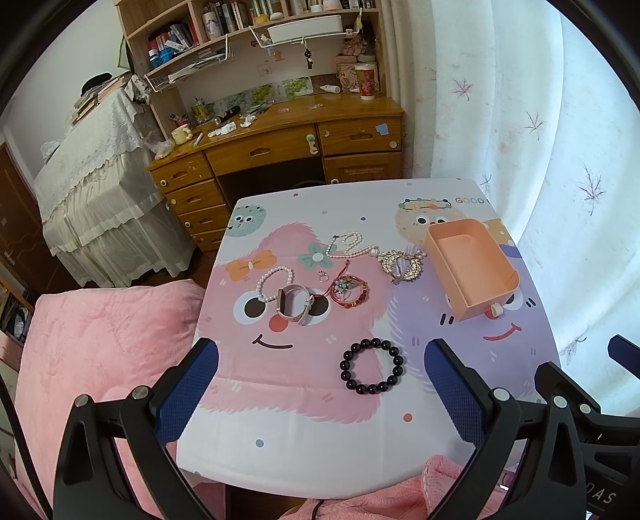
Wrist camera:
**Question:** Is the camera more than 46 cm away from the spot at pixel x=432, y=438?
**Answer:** Nope.

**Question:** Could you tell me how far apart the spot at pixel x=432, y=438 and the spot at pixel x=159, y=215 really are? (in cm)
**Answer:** Somewhere around 146.4 cm.

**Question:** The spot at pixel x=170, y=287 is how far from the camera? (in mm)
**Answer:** Looks like 668 mm.

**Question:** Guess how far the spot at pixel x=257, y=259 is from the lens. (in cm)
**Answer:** 49.9 cm from the camera.

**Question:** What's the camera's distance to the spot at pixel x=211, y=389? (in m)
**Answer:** It's roughly 0.347 m from the lens.

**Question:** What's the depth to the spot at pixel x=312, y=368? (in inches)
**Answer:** The camera is 13.7 in from the spot at pixel x=312, y=368.

